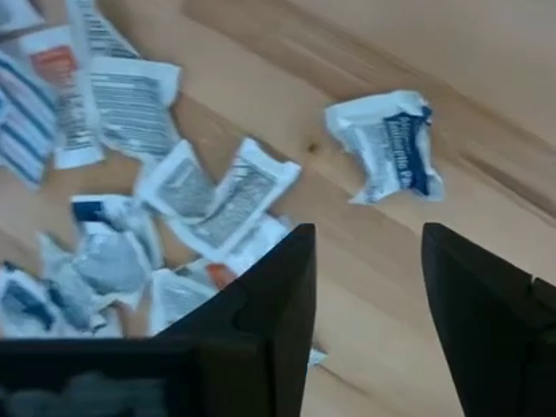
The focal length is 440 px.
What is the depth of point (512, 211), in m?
0.169
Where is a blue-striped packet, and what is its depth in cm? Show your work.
Position in the image: (24, 135)
Opposite edges: (9, 57), (39, 186)
Apparent size = √((39 − 9)² + (186 − 57)²) = 132 px
Physical size ≈ 6.4 cm
Distance = focal length × physical size ÷ apparent size = 440 × 6.4 ÷ 132 = 21.3 cm
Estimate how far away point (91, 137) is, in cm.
19.7
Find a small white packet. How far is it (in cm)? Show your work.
Position in the image: (380, 123)
Opposite edges: (375, 95), (390, 193)
Apparent size = √((390 − 375)² + (193 − 95)²) = 99 px
Physical size ≈ 4.0 cm
Distance = focal length × physical size ÷ apparent size = 440 × 4.0 ÷ 99 = 17.8 cm
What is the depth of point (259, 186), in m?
0.186
